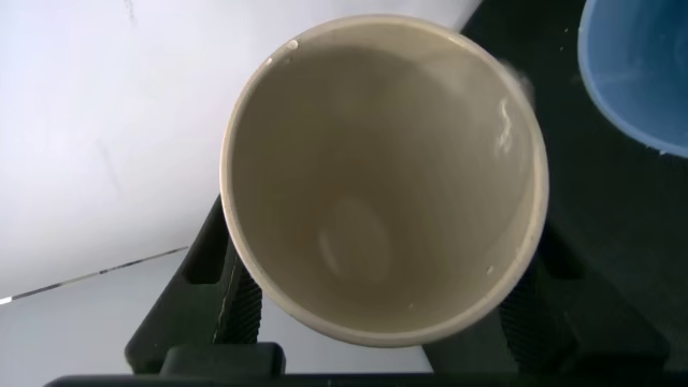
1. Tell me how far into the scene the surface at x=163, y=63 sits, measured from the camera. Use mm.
Roughly 229 millimeters.
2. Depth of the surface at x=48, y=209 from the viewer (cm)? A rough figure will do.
Roughly 27 centimeters.
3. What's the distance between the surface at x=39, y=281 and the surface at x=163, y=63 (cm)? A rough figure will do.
Roughly 27 centimeters.
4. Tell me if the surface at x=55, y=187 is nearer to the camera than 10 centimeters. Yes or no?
No.
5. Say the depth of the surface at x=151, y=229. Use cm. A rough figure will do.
Roughly 35 centimeters.
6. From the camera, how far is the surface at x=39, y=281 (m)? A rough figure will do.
Roughly 0.33 meters.
